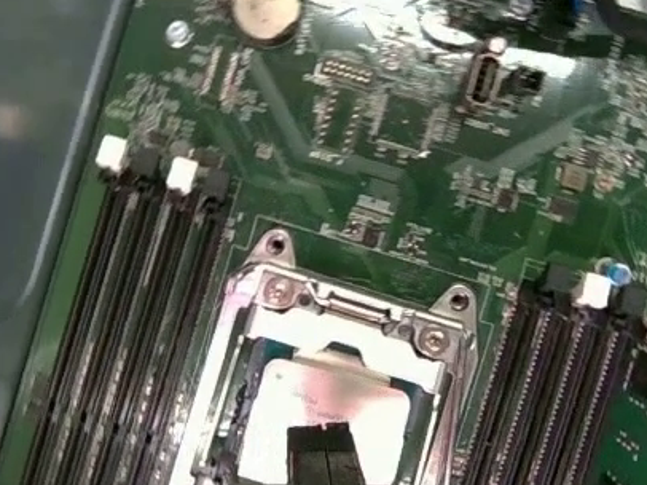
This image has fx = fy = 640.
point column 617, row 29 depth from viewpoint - 17.2 cm.
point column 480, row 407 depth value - 18.9 cm.
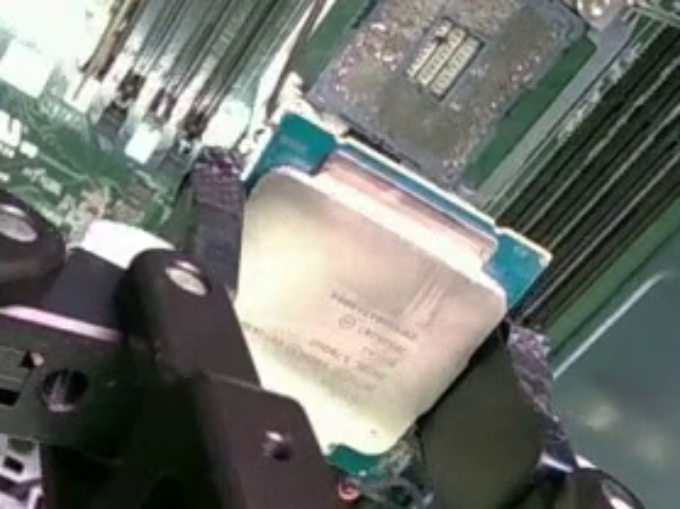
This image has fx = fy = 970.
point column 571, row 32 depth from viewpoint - 26.8 cm.
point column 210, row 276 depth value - 11.2 cm.
